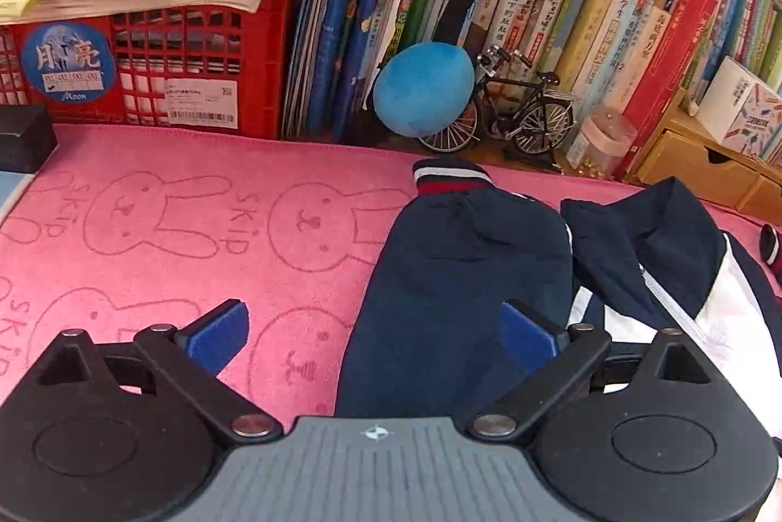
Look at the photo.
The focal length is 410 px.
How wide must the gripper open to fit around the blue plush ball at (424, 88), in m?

0.078 metres.

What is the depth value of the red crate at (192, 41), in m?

0.246 metres.

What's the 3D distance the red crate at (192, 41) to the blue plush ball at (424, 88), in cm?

16.5 centimetres.

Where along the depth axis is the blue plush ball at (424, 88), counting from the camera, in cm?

27.2 centimetres.

